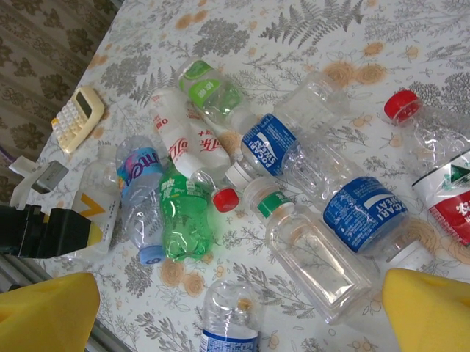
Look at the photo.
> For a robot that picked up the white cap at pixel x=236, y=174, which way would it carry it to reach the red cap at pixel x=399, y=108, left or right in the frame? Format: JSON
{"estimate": "right"}
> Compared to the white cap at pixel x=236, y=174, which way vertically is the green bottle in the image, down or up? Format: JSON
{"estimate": "down"}
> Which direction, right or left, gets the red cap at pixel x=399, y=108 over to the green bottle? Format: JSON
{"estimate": "left"}
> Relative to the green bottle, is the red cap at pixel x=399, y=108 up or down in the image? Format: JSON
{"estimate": "up"}
